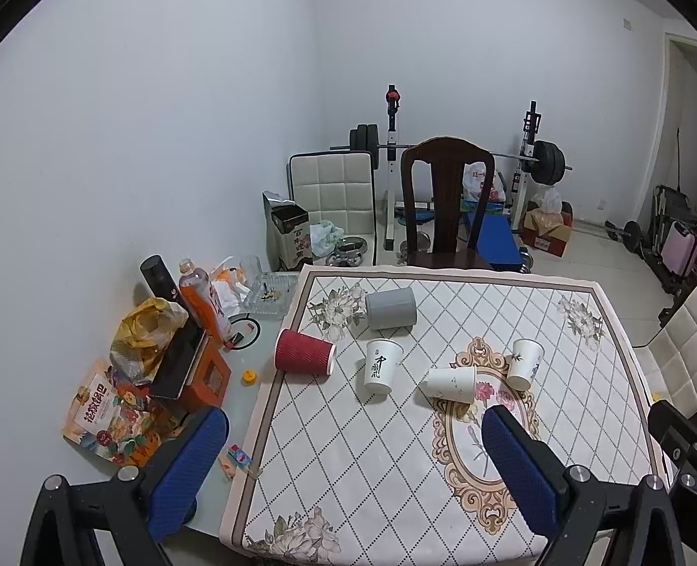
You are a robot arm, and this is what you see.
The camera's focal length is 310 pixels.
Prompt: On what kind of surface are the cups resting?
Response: A table with a patterned tablecloth

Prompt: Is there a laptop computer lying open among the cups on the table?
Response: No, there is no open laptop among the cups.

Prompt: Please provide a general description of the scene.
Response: Several cups, some upright and others lying on their sides, are spread across a covered table in a white-walled room. Assorted packages and bottles are gathered along the left side, and a wooden chair stands behind the table with a barbell on a rack further back. Dark robotic arms or grippers are visible at the lower edges of the view.

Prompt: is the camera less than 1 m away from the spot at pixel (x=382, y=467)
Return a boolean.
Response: true

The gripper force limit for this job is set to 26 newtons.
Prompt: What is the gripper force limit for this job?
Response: The gripper force limit is 26 newtons.

